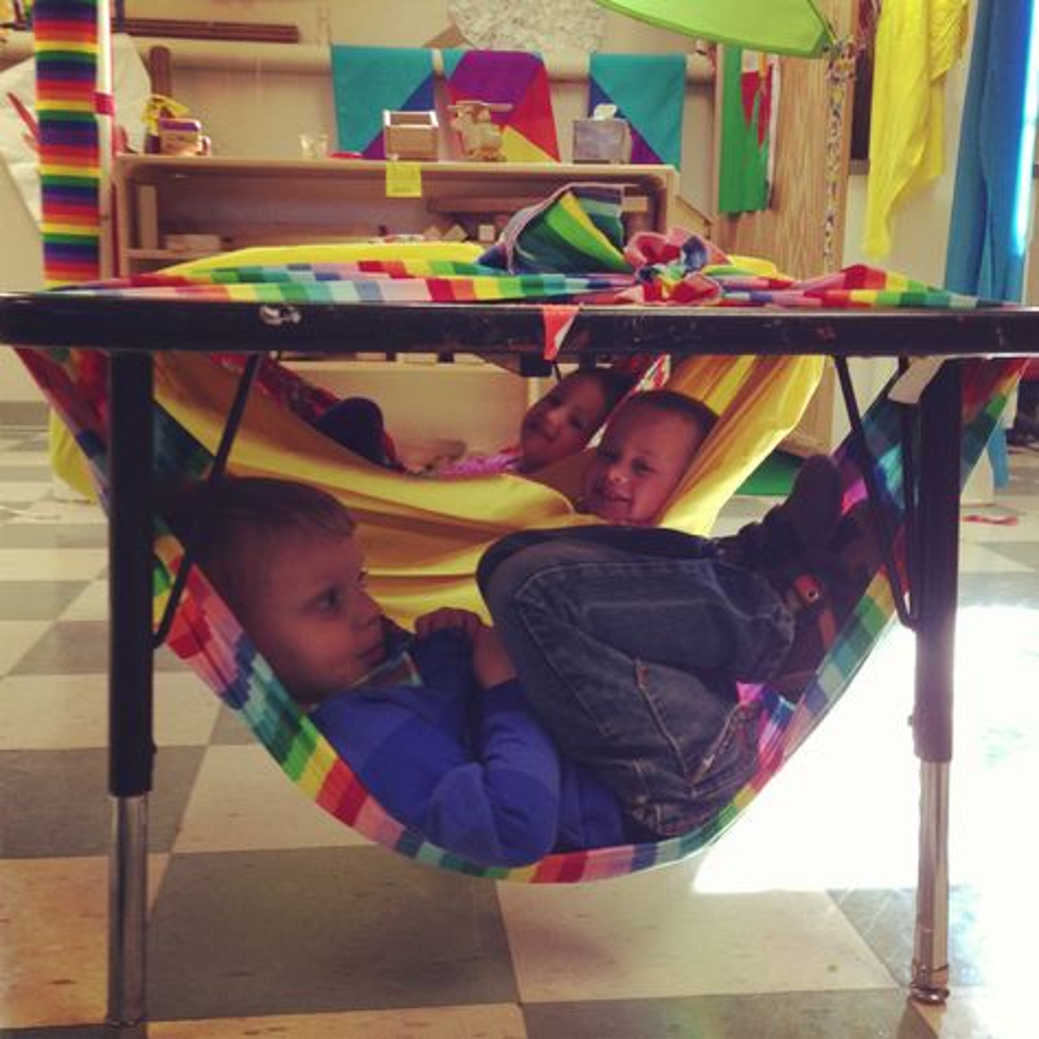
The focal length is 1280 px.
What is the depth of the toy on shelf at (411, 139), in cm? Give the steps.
Edge pixels: (382, 135), (440, 135)
Actual size ≈ 13.9 cm
Size in the image = 440 - 382 = 58 px
Distance from the camera = focal length * actual size / size in the image = 1280 * 13.9 / 58 = 306.8 cm
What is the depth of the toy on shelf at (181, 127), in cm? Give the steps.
Edge pixels: (146, 142), (211, 142)
Actual size ≈ 15.5 cm
Size in the image = 211 - 146 = 65 px
Distance from the camera = focal length * actual size / size in the image = 1280 * 15.5 / 65 = 305.2 cm
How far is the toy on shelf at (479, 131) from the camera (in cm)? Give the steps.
Edge pixels: (449, 107), (510, 107)
Actual size ≈ 15.2 cm
Size in the image = 510 - 449 = 61 px
Distance from the camera = focal length * actual size / size in the image = 1280 * 15.2 / 61 = 319.0 cm
